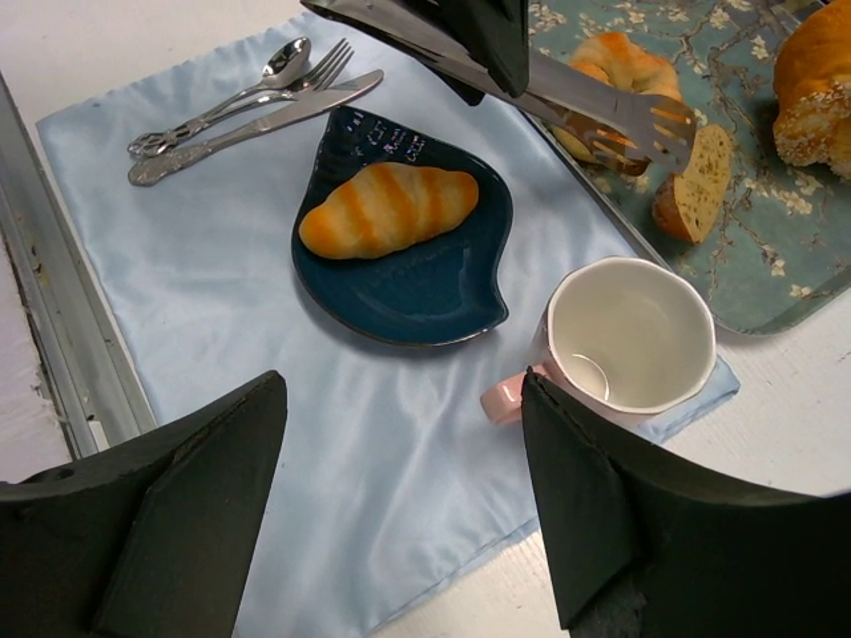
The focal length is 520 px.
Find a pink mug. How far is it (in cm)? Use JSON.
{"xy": [625, 338], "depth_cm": 30.6}
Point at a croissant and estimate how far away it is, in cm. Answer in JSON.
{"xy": [391, 206], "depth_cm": 35.4}
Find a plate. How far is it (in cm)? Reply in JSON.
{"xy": [430, 293], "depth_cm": 35.7}
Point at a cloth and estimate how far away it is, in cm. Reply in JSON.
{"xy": [400, 491], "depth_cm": 32.3}
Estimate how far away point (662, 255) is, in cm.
38.9
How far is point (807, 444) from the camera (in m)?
0.343
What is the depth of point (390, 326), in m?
0.343
